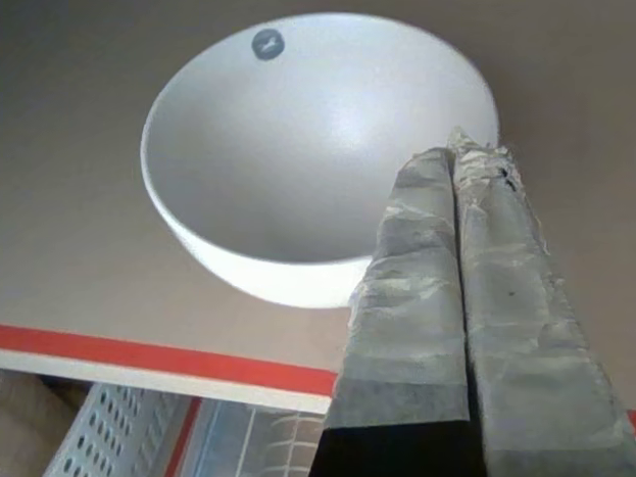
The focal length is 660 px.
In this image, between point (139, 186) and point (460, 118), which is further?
point (139, 186)

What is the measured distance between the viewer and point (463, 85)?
242mm

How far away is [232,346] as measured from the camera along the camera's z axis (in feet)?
0.829

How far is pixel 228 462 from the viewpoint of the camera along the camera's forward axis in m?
0.435

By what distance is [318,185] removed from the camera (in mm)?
276

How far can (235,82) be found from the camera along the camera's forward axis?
0.846 feet

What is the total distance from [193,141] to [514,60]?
179mm

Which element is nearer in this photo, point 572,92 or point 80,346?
point 80,346

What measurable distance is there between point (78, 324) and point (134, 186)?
2.67 inches

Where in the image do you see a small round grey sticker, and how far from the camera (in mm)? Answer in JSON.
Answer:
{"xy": [267, 44], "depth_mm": 262}

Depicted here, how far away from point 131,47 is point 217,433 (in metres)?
0.241

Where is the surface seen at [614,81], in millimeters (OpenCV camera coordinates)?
(151, -80, 314)

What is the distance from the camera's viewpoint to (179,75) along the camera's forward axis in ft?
0.804

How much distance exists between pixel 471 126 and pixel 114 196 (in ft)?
0.526

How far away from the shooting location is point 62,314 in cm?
26.9

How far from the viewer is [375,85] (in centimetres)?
26.4

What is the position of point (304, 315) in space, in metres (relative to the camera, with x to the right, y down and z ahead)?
(-0.004, 0.029, 0.256)
